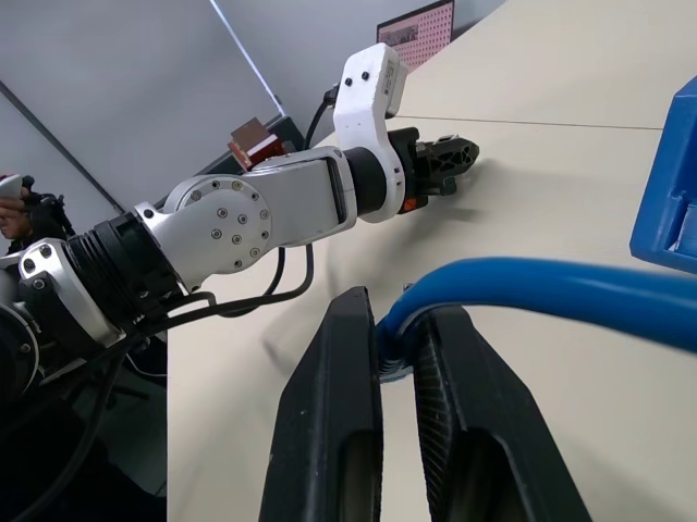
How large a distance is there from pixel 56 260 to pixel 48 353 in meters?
0.048

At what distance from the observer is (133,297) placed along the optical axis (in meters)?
0.226

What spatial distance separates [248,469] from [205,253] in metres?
0.129

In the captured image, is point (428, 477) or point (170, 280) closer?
point (428, 477)

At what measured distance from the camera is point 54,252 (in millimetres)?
210

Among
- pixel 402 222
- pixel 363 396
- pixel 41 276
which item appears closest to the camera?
pixel 363 396

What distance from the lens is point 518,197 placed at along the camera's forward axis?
0.994ft

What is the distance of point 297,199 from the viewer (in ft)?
0.874

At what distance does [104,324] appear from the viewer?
0.725 ft

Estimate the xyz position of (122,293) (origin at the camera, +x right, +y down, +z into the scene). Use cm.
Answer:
(-11.6, 1.7, 22.5)

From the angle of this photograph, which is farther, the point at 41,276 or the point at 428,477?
the point at 41,276

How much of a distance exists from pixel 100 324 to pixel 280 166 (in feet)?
0.435

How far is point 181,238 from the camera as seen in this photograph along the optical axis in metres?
0.232

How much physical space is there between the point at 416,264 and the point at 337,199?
7.6 cm

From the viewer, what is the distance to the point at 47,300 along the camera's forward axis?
0.207 m

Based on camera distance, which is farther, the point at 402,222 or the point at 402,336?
the point at 402,222

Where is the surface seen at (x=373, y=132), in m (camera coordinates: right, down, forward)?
(0.019, -0.086, 0.287)

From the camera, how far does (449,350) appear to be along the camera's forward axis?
0.070 metres

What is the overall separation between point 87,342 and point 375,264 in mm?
197

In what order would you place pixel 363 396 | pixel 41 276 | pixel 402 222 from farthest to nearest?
pixel 402 222, pixel 41 276, pixel 363 396

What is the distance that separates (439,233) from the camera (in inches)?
12.60

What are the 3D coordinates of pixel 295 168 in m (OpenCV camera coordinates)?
(-0.029, -0.057, 0.261)

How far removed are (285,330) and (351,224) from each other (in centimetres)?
10.2
